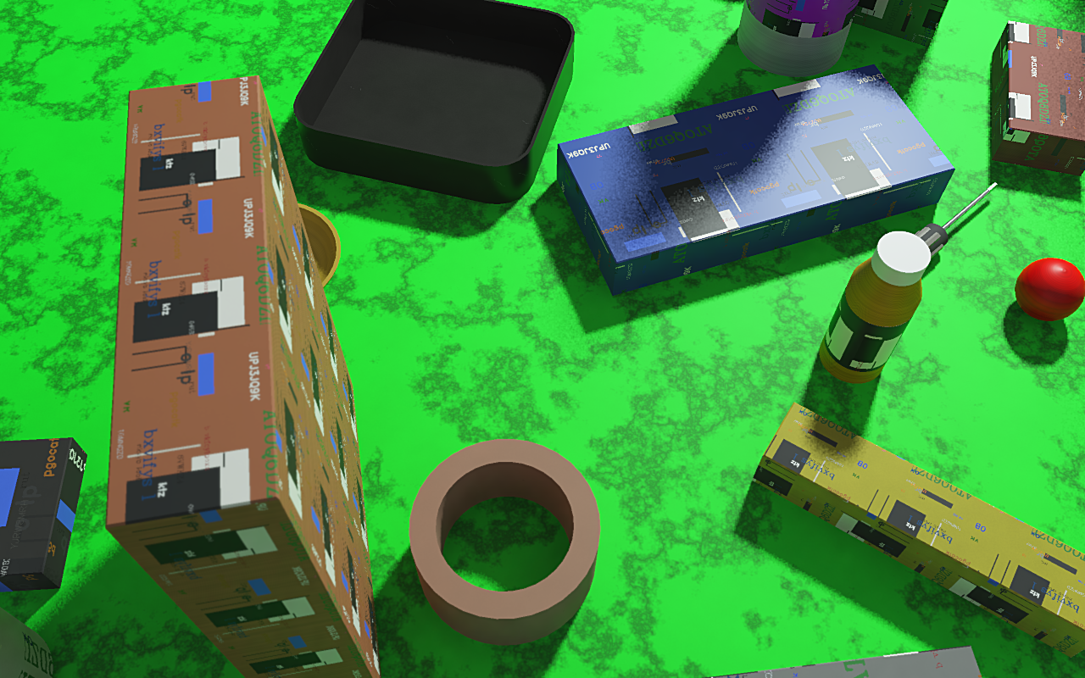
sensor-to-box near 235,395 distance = 34.0 cm
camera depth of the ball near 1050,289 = 65.0 cm
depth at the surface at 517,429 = 63.3 cm
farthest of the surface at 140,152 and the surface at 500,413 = the surface at 500,413
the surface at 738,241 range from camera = 68.7 cm
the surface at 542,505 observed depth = 60.4 cm
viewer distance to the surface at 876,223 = 72.7 cm
